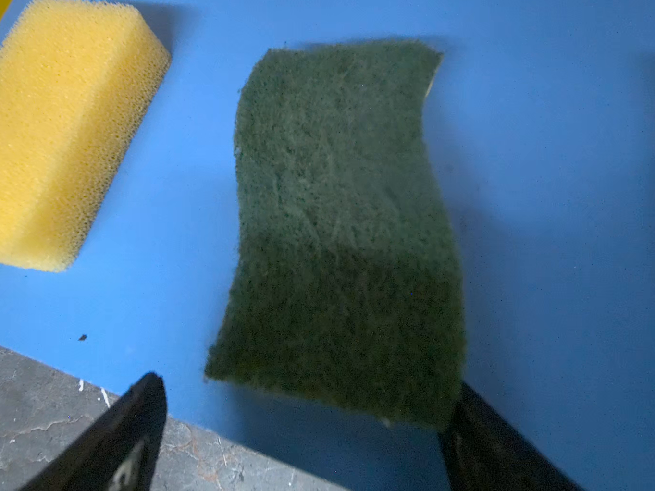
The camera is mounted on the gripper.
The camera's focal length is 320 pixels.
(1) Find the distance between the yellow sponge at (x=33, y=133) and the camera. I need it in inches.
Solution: 5.2
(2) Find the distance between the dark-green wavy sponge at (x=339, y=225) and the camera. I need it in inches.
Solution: 3.9
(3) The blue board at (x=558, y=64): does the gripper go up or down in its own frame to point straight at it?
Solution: up
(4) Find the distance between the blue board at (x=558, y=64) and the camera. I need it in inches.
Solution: 4.9
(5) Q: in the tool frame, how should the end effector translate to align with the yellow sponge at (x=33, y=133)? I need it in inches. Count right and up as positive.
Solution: [-4.2, 2.1]
